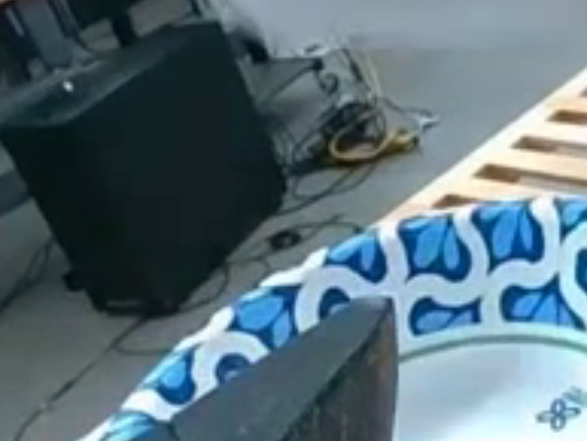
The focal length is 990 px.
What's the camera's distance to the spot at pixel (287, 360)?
0.091 meters.
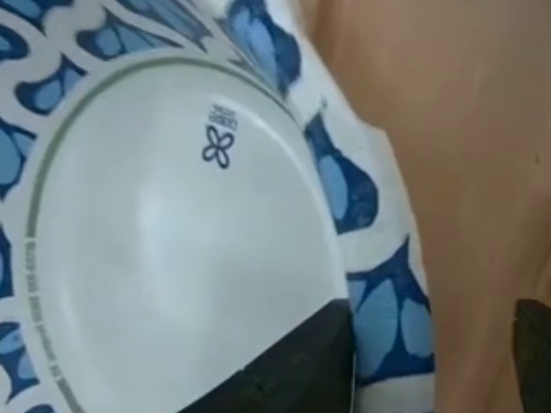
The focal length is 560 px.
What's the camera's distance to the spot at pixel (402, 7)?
0.126 meters.
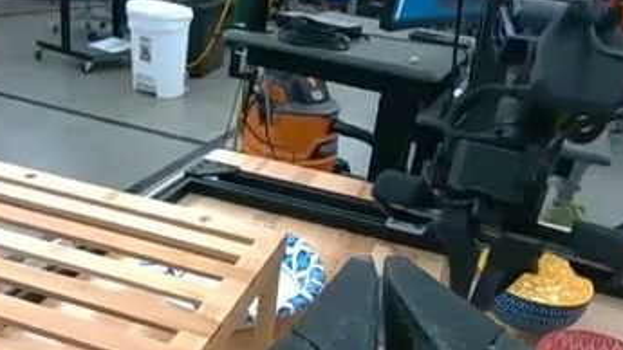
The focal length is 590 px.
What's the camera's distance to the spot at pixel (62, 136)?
3.059 meters.
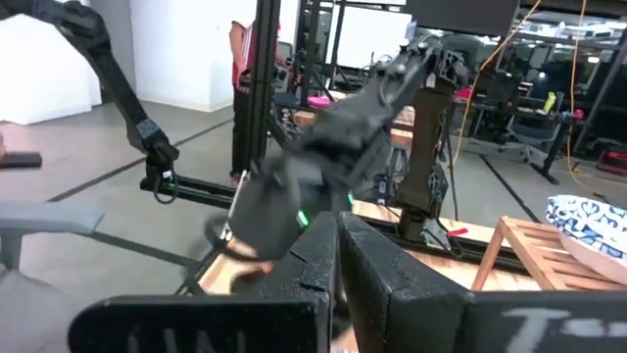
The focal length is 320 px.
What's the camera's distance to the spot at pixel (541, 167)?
4.215 meters.
